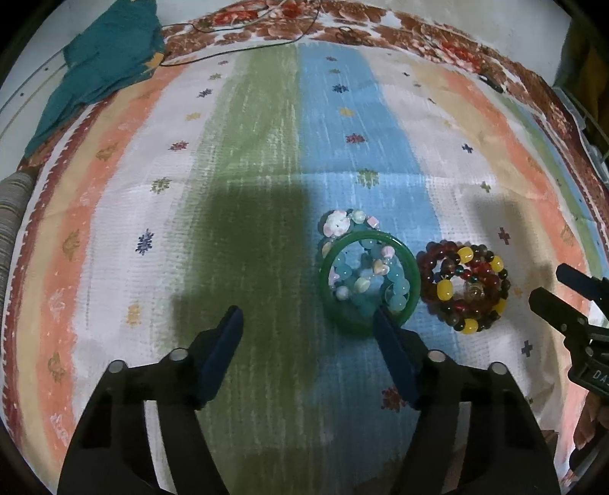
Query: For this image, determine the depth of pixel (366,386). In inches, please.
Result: 5.1 inches
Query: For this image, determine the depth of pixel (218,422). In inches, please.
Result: 4.4 inches
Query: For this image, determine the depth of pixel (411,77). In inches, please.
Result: 12.1 inches
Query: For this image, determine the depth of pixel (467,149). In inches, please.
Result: 8.8 inches
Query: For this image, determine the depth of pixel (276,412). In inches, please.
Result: 4.7 inches
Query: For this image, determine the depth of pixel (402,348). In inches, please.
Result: 3.1 inches
